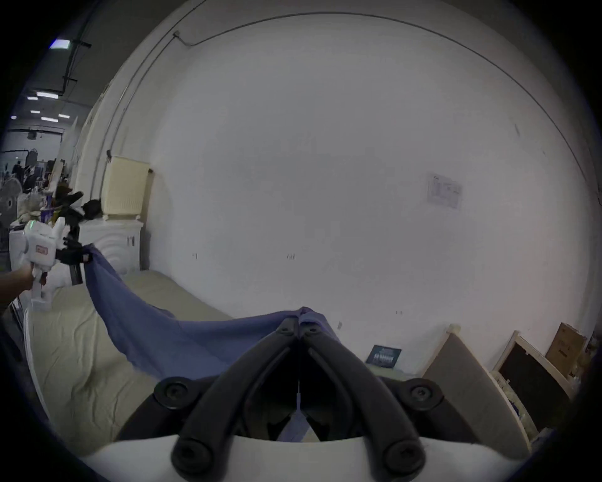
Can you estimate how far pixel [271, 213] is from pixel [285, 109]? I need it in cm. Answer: 60.9 cm
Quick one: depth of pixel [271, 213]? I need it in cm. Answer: 88.6 cm
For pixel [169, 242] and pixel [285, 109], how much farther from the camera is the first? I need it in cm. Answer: 27.4 cm
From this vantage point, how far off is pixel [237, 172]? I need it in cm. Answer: 92.1 cm
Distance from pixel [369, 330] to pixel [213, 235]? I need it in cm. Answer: 102.1 cm
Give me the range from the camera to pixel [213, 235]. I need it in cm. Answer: 98.5 cm
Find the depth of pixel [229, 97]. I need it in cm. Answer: 91.4 cm
